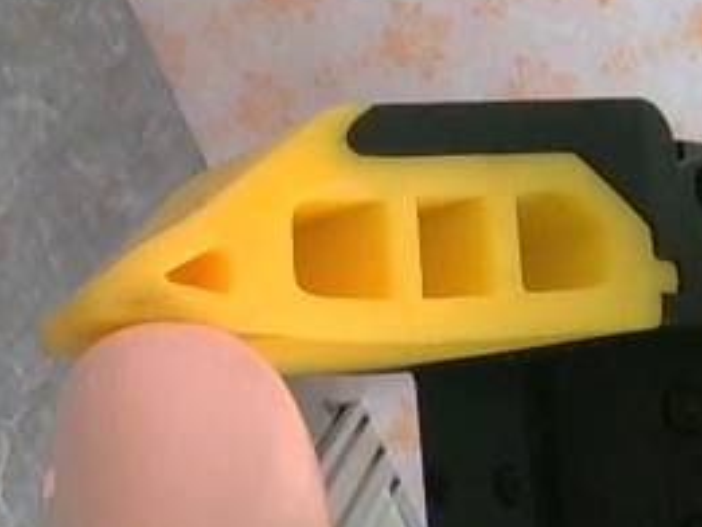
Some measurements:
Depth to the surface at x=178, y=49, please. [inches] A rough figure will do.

32 inches.

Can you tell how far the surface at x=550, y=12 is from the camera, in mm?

726 millimeters.

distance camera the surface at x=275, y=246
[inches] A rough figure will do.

4 inches.

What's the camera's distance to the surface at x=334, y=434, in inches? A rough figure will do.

32 inches.

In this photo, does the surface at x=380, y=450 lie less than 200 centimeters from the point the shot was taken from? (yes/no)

Yes.

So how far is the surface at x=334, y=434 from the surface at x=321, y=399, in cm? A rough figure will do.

3 centimeters.

